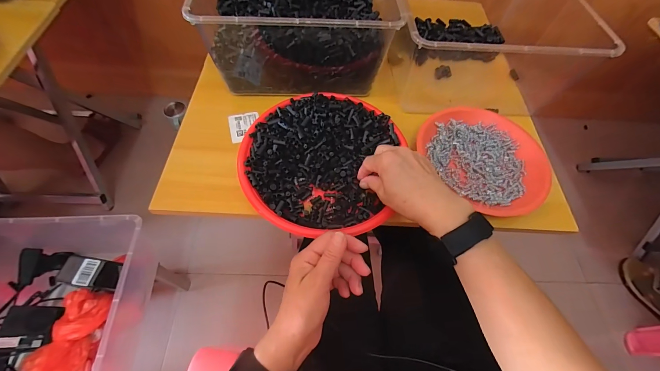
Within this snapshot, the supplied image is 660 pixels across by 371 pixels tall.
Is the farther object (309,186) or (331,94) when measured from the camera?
(331,94)

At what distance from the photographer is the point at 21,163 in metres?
0.886

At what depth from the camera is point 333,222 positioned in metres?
0.382

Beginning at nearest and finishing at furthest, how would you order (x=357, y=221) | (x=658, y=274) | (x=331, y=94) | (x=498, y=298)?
(x=498, y=298)
(x=357, y=221)
(x=331, y=94)
(x=658, y=274)

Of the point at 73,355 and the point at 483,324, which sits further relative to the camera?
the point at 73,355

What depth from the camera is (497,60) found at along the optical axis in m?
0.595

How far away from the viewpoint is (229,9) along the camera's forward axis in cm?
47.9

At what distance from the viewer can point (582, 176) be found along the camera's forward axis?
113.7 cm

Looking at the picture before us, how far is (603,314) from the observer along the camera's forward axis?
85.0 centimetres

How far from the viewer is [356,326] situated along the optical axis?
0.477 meters

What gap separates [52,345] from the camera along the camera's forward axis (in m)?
0.487

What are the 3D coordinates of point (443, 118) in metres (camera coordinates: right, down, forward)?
(0.187, -0.111, 0.479)

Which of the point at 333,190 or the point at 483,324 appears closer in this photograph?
the point at 483,324

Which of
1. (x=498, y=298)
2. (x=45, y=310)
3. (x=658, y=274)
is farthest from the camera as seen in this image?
(x=658, y=274)

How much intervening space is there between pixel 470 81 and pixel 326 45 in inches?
12.15

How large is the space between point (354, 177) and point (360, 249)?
0.403 ft

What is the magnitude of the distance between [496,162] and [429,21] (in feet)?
1.142

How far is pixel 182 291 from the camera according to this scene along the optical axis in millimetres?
801

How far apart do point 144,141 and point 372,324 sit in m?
1.060

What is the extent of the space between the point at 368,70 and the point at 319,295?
0.353 meters

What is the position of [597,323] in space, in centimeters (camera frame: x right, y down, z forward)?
(77.7, 40.1, 83.9)

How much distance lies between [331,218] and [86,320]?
0.508 meters

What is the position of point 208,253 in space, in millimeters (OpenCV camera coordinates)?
(-377, 211, 899)
